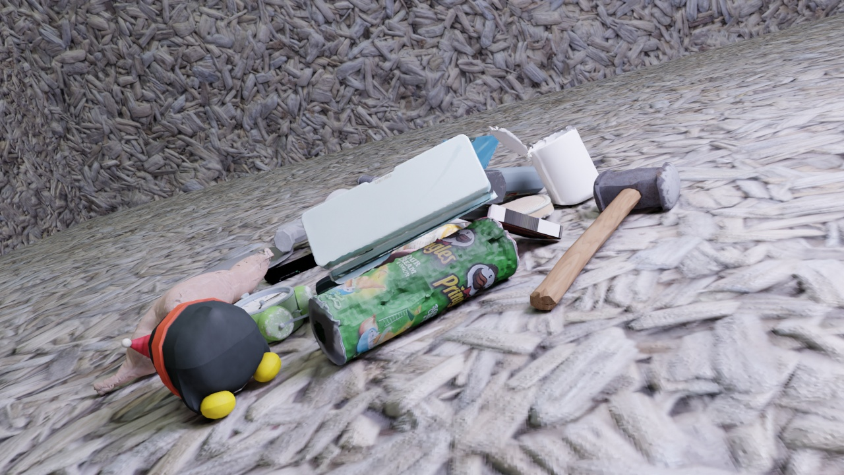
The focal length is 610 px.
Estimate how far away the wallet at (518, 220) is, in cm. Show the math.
Opposite edges: (471, 211), (560, 238)
Actual span ≈ 11.3 cm
Apparent span = √((560 − 471)² + (238 − 211)²) = 93 px
Depth = focal length × actual span ÷ apparent span = 610 × 11.3 ÷ 93 = 74.1 cm
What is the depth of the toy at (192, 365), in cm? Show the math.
Opposite edges: (159, 321), (231, 411)
Actual span ≈ 10.9 cm
Apparent span = √((231 − 159)² + (411 − 321)²) = 115 px
Depth = focal length × actual span ÷ apparent span = 610 × 10.9 ÷ 115 = 57.8 cm
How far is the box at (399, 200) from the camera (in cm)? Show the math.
Opposite edges: (312, 253), (484, 167)
Actual span ≈ 20.7 cm
Apparent span = √((484 − 312)² + (253 − 167)²) = 192 px
Depth = focal length × actual span ÷ apparent span = 610 × 20.7 ÷ 192 = 65.8 cm
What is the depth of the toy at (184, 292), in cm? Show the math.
Opposite edges: (96, 391), (268, 248)
Actual span ≈ 28.8 cm
Apparent span = √((268 − 96)² + (391 − 248)²) = 224 px
Depth = focal length × actual span ÷ apparent span = 610 × 28.8 ÷ 224 = 78.4 cm
